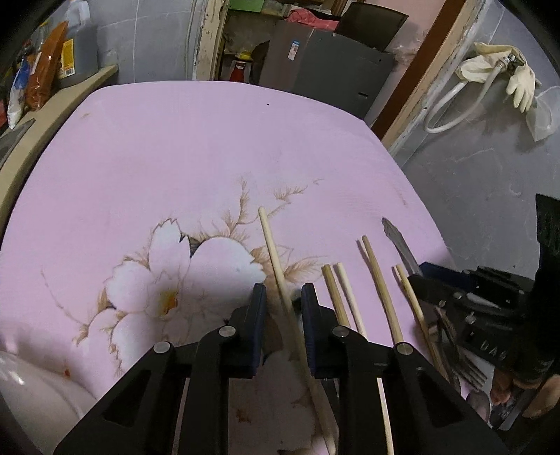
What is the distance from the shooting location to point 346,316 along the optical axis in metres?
0.128

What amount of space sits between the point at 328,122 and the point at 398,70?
0.940 m

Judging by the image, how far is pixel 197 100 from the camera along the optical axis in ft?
0.659

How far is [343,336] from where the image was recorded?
74 millimetres

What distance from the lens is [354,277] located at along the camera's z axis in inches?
5.74

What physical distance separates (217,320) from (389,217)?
0.174m

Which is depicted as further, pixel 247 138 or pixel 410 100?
pixel 410 100

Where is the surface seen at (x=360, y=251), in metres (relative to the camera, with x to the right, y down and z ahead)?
(0.062, 0.012, 0.159)

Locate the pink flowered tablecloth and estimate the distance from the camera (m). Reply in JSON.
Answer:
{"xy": [209, 139], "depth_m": 0.173}

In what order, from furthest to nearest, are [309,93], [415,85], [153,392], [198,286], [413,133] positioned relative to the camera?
1. [309,93]
2. [413,133]
3. [415,85]
4. [198,286]
5. [153,392]

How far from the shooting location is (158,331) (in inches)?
3.66

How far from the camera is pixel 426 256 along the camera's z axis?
17.7 centimetres

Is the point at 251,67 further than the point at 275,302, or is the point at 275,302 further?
the point at 251,67

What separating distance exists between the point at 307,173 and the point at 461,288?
172mm

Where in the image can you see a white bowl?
(27, 385)

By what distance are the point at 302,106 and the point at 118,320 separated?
0.996 feet

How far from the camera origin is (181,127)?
17.2cm

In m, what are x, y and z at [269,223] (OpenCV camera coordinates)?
(-0.008, -0.009, 0.149)

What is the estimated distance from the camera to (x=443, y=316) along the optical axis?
0.402 feet
